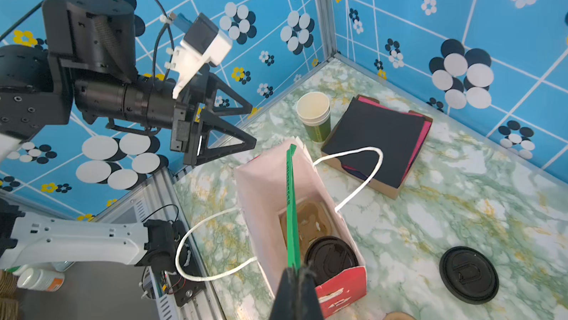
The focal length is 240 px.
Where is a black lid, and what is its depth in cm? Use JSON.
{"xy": [467, 269], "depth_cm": 44.0}
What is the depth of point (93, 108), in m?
0.282
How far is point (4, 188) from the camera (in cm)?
57.1
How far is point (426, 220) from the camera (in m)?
0.505
